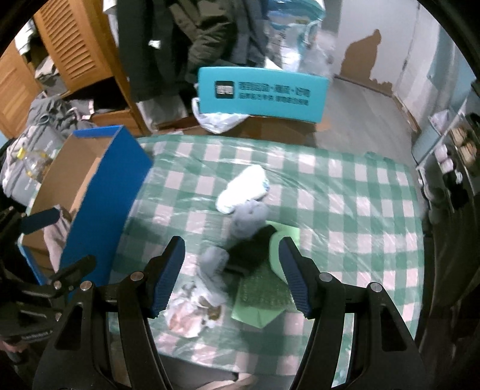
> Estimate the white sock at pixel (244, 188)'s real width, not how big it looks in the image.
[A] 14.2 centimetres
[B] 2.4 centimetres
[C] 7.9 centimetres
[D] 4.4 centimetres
D
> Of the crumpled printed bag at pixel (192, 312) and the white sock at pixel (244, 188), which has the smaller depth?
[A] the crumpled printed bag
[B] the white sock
A
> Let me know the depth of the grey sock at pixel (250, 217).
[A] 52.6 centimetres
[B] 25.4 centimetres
B
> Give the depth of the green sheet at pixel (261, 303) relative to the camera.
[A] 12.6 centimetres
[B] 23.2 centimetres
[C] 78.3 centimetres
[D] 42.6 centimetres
B
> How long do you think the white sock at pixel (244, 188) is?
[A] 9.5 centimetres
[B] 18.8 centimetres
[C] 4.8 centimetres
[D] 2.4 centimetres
A
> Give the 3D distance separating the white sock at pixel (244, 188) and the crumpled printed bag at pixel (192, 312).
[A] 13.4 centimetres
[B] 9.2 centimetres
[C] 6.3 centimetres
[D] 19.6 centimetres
D
